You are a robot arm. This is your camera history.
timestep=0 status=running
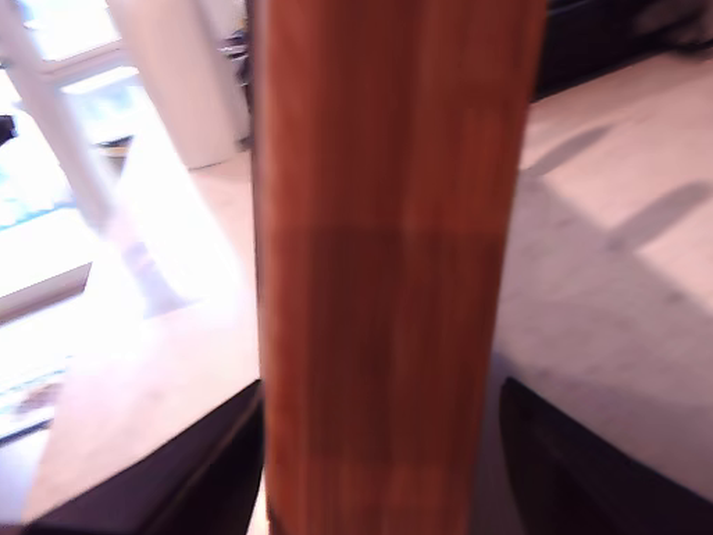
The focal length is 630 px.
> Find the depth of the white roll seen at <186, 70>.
0.765 meters.
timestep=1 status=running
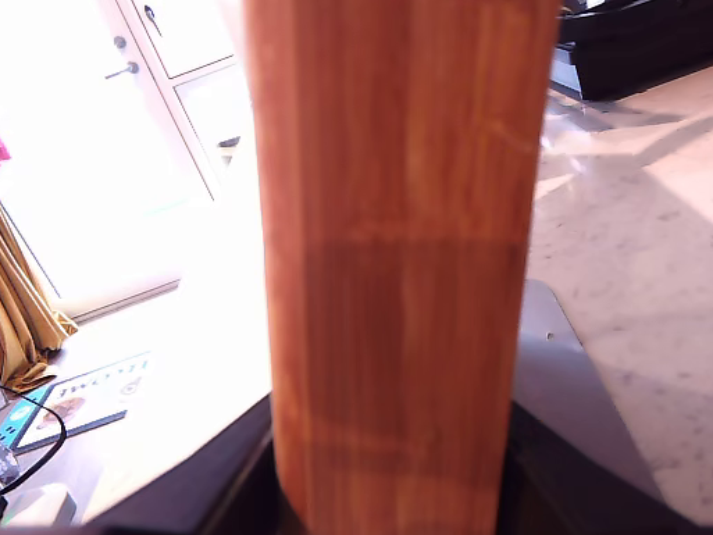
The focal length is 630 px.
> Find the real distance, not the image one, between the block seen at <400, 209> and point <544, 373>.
0.243 meters.
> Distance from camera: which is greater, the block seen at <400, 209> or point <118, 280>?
Point <118, 280>.
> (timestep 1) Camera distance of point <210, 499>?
0.085 meters.
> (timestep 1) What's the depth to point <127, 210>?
2.941 meters.
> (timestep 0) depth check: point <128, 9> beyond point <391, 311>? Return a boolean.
True
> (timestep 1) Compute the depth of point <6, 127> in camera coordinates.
2.709 meters.
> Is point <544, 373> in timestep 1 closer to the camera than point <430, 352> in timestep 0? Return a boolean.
False
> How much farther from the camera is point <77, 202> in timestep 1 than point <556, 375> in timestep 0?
2.588 meters.
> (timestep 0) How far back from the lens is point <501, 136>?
0.081 meters.
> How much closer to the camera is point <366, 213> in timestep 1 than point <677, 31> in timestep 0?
0.572 meters.
